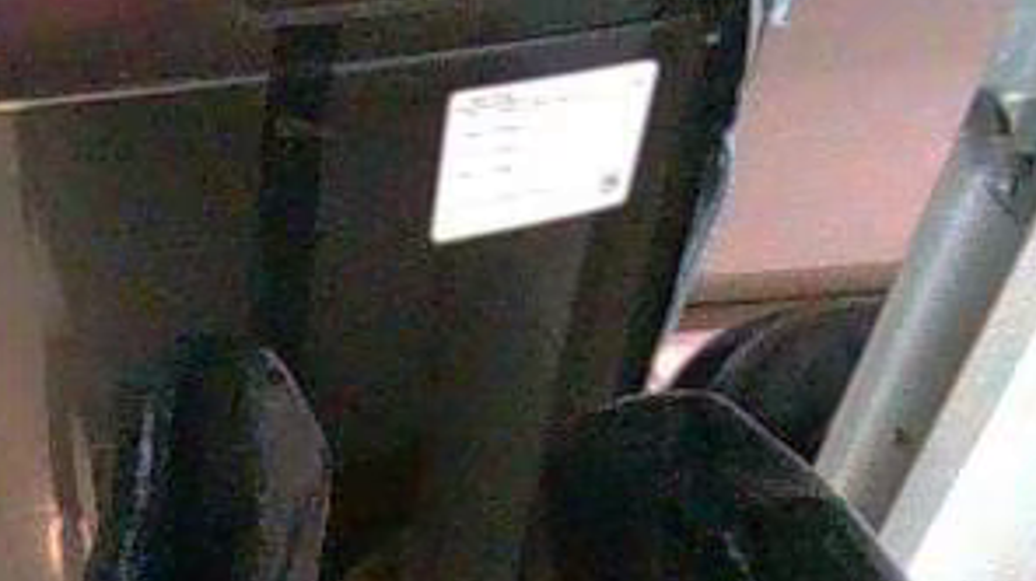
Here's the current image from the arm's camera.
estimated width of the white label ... 5.7 cm
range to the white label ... 37.1 cm
